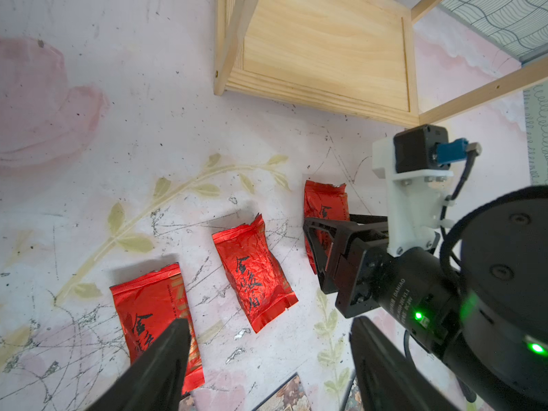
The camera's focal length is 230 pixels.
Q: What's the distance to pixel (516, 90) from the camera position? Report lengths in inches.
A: Estimated at 9.9 in.
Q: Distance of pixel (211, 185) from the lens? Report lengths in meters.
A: It's about 0.239 m away.
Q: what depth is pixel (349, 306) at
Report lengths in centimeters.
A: Pixel (349, 306) sits about 18.8 cm away.
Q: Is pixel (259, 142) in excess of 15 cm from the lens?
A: yes
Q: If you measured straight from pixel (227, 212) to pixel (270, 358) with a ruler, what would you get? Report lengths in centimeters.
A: Approximately 15.4 cm.
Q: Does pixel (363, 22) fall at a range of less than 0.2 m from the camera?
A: no
